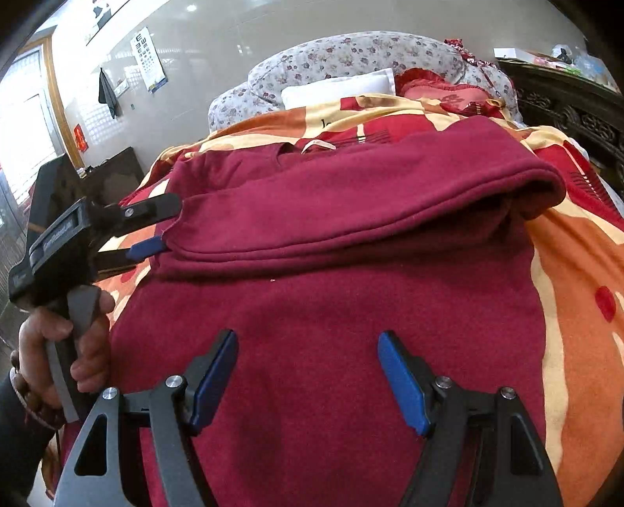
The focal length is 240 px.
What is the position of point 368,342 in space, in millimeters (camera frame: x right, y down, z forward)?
(28, 44, 111)

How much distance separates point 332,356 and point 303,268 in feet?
0.206

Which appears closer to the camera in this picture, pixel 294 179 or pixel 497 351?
pixel 497 351

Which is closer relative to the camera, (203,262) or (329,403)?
(329,403)

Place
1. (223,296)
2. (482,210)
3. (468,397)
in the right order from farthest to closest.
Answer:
(223,296) > (482,210) > (468,397)

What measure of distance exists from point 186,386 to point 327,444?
2.52 inches

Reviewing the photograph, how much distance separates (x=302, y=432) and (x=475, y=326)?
9.8 centimetres

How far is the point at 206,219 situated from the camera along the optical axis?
8.54 inches

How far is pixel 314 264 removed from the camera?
0.153 meters

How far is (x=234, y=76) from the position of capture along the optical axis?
0.978 m

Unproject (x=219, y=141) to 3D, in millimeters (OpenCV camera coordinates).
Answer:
(-199, -248, 461)

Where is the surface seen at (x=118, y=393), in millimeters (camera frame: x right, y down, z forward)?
(-71, 50, 55)

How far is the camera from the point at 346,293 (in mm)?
134

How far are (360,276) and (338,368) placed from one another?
0.179ft

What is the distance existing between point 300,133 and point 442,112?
1.020 feet

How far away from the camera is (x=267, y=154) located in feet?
0.947

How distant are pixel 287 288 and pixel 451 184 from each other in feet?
0.386

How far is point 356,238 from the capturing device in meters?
0.140

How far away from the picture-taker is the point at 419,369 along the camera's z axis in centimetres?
7.5

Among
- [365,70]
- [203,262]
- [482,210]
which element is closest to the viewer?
[482,210]

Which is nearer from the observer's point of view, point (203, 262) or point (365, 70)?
point (203, 262)

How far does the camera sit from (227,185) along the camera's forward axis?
273 millimetres

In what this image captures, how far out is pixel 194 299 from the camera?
17.4cm
